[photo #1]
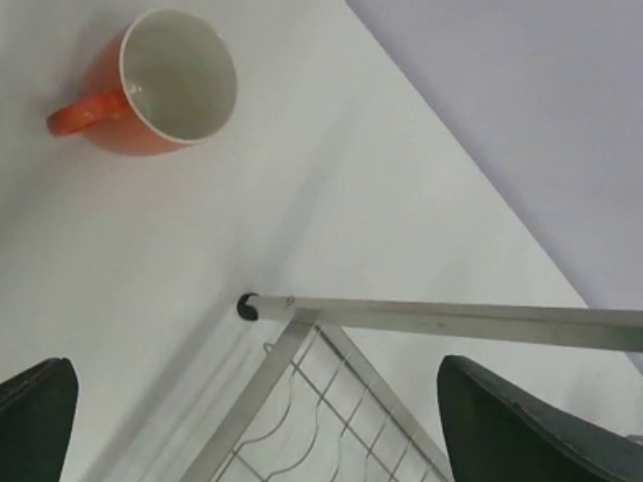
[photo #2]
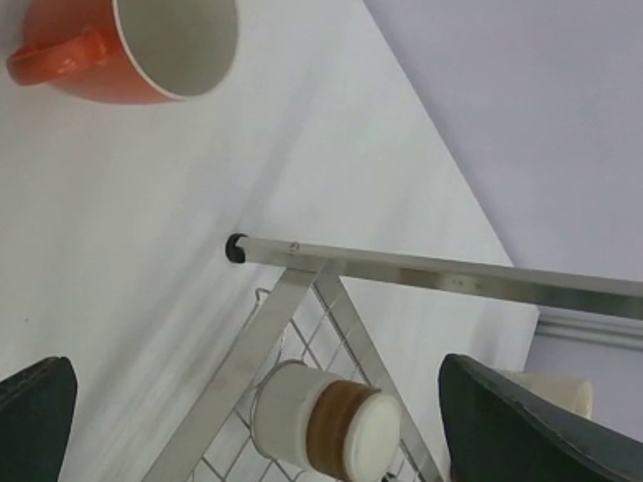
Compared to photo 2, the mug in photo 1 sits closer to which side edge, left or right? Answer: left
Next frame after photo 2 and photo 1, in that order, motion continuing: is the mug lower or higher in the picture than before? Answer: higher
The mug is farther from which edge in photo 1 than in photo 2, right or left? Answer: right
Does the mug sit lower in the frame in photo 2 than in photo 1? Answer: yes
